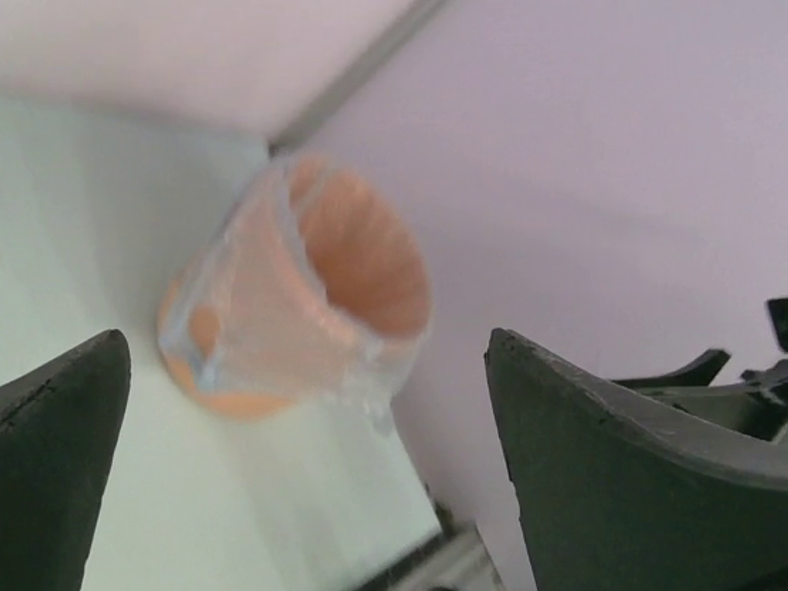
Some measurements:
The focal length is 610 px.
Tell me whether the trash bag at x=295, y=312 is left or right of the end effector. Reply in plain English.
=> Relative to the end effector, the trash bag at x=295, y=312 falls on the left.
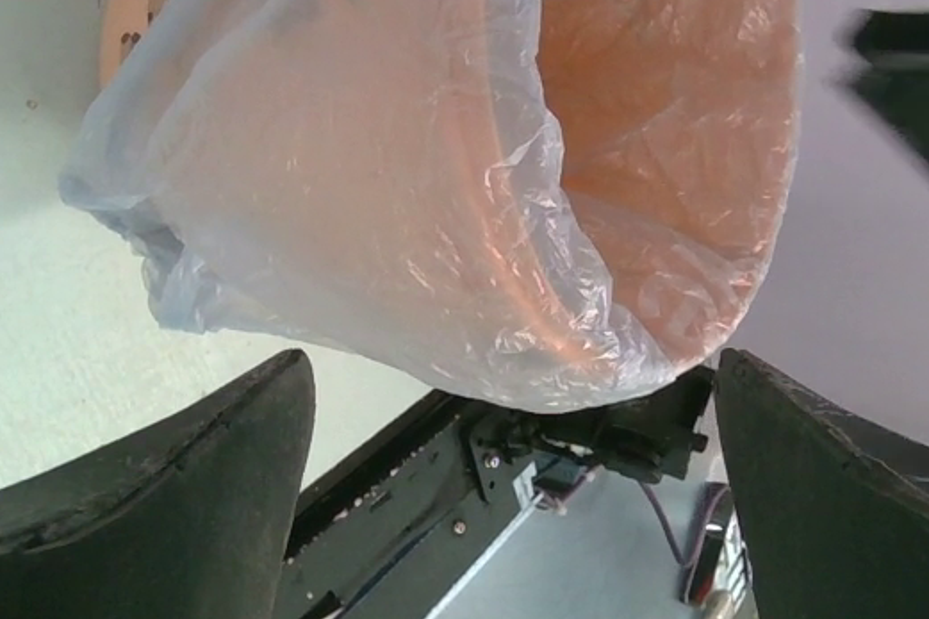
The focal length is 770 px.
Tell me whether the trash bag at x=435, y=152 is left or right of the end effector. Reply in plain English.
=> Relative to the end effector, the trash bag at x=435, y=152 falls on the left.
